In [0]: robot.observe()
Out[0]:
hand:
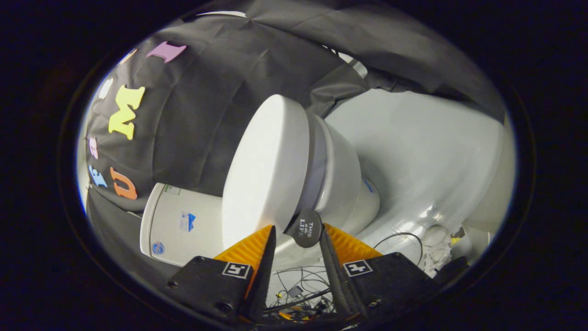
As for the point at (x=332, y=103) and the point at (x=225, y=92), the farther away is the point at (x=332, y=103).
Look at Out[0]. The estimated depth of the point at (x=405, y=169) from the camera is 17 inches.
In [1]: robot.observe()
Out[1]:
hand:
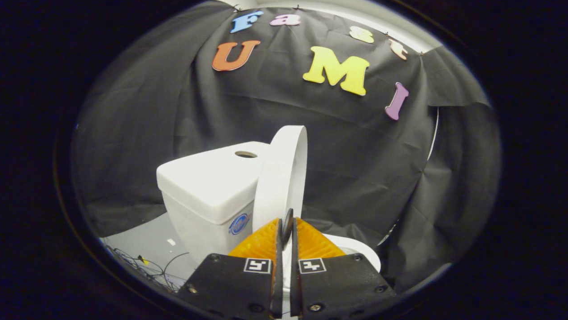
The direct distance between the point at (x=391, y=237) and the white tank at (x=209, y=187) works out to 58 inches.
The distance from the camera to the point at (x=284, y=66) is 28 inches.
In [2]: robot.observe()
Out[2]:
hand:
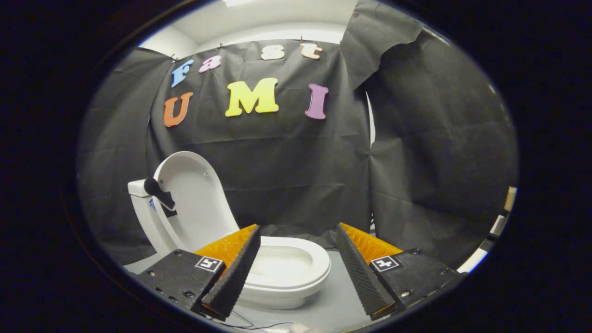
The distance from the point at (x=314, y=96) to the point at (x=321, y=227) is 46 inches.
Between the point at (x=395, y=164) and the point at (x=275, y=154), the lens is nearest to the point at (x=395, y=164).
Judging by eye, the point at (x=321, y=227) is 44 inches from the camera.
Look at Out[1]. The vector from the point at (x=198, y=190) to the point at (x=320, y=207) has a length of 41 inches.
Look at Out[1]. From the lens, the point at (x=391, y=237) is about 33 inches away.
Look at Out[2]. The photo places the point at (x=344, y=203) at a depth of 42 inches.
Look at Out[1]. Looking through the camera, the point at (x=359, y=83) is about 27 inches away.
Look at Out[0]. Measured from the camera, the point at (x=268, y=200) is 6 inches away.
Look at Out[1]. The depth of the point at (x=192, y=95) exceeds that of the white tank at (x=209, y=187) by 25 inches.
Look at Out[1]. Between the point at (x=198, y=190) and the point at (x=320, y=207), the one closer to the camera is the point at (x=198, y=190).
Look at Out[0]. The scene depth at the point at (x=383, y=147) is 22 inches.
